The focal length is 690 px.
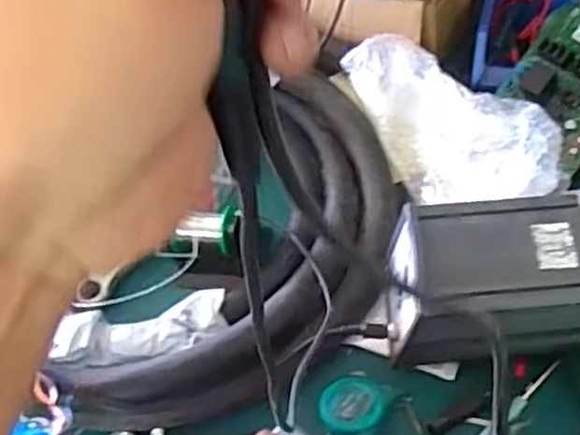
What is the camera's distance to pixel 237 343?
65.6cm

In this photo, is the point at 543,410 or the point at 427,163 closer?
the point at 543,410

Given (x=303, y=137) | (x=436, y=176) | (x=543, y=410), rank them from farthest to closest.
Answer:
(x=303, y=137) > (x=436, y=176) > (x=543, y=410)

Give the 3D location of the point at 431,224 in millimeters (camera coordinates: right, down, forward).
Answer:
(131, 6, 621)

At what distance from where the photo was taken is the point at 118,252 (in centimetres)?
17.6

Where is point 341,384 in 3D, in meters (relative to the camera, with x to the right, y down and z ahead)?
(0.050, 0.158, 0.641)

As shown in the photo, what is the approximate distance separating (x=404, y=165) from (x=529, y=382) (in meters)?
0.305

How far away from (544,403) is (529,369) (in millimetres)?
41

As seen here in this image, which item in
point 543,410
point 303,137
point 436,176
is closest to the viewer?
point 543,410

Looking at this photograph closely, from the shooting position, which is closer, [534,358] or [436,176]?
[534,358]

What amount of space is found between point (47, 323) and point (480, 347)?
50.8 cm

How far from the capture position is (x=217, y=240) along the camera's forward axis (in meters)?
0.756

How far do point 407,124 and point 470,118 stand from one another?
0.083 m

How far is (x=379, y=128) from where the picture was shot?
2.776ft

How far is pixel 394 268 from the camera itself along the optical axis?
2.239ft

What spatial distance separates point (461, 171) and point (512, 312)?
0.224 m

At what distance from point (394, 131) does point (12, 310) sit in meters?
0.706

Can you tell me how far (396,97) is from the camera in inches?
33.14

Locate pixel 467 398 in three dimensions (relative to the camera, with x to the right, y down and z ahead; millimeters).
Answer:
(173, 176, 639)

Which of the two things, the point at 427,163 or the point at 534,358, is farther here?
the point at 427,163

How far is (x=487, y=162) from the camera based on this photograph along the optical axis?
0.754m

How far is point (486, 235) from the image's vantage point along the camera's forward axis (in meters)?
0.606

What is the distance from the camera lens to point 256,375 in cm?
65.8
